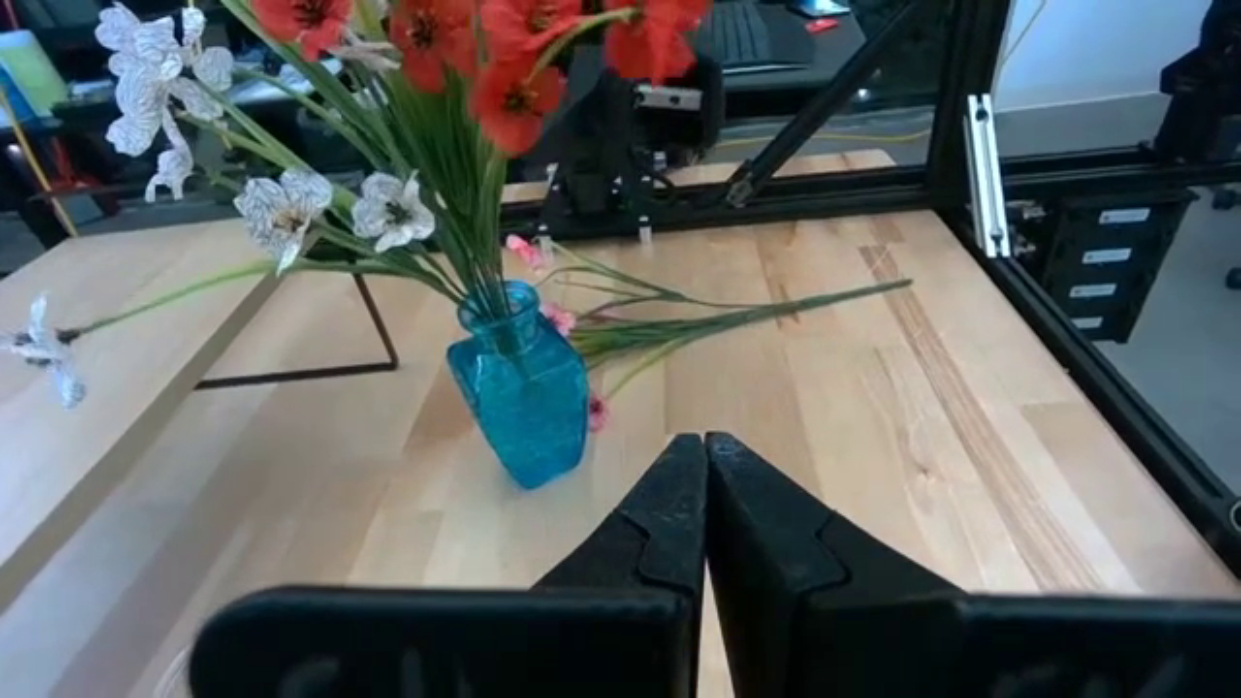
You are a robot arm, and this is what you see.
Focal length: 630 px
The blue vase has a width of 6.9 cm.
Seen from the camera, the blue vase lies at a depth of 35.5 cm.
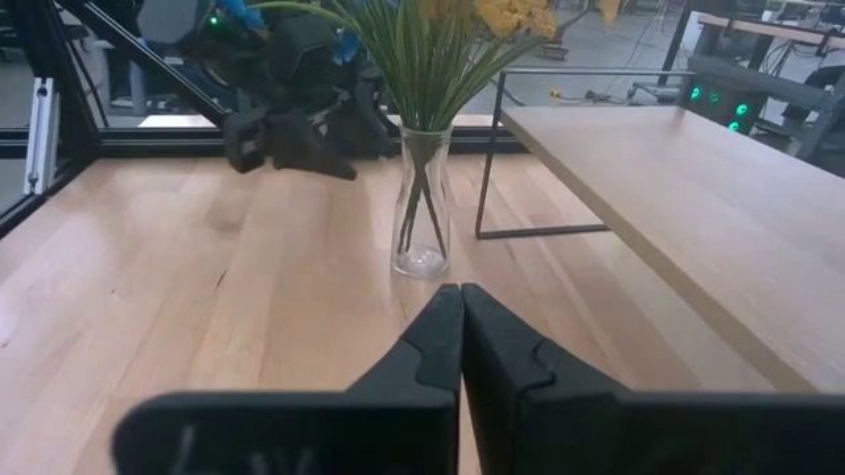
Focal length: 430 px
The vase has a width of 4.4 cm.
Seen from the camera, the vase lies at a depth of 38.7 cm.
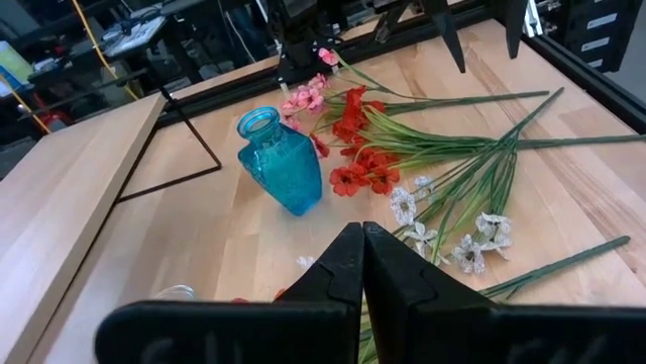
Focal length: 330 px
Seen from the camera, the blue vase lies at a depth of 34.6 cm.
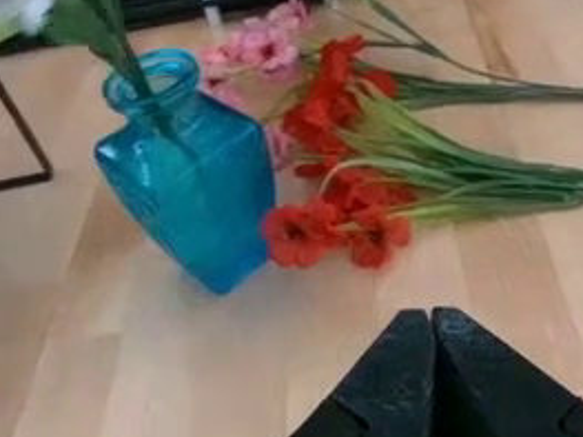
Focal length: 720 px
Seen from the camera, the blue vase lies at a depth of 34.1 cm.
